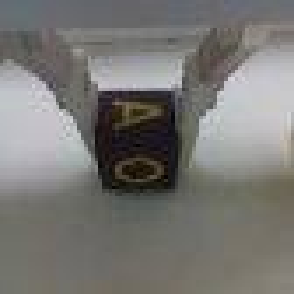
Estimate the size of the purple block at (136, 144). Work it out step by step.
Actual size ~ 4.6 cm
Edges: (136, 92), (136, 187)
Size in pixels = 187 - 92 = 95 px
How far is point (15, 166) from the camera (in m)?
0.188
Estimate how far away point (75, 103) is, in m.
0.146
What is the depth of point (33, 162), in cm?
18.9
